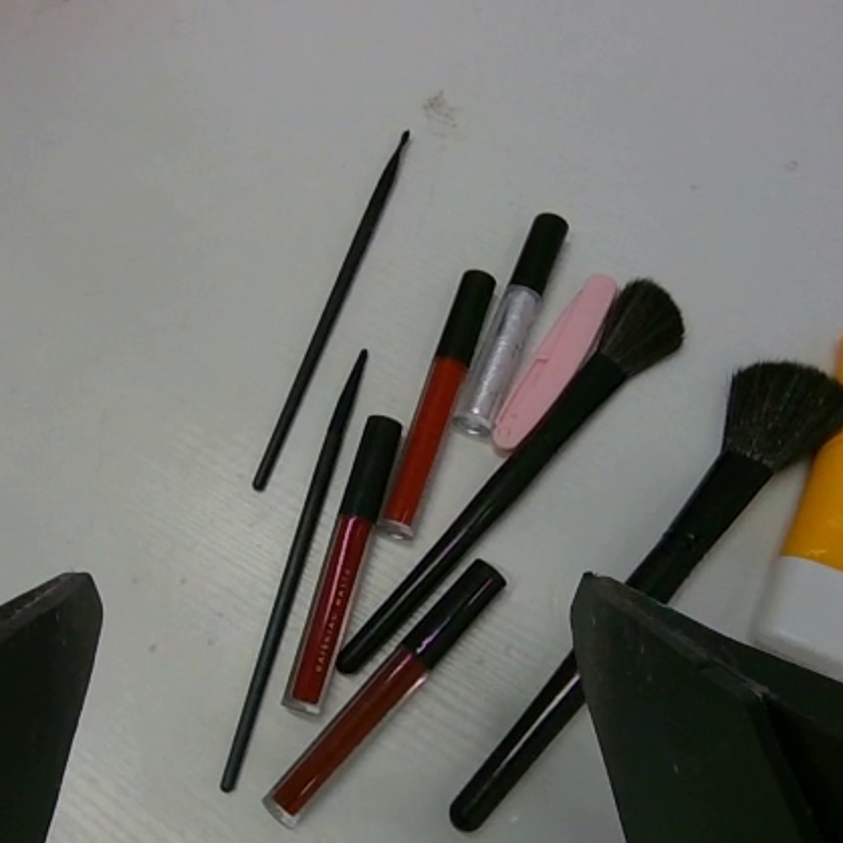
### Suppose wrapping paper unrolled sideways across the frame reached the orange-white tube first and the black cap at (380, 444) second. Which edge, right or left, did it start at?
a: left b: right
b

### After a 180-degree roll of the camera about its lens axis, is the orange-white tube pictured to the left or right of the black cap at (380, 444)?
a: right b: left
b

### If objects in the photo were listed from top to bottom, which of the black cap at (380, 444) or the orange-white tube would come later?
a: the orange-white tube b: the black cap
a

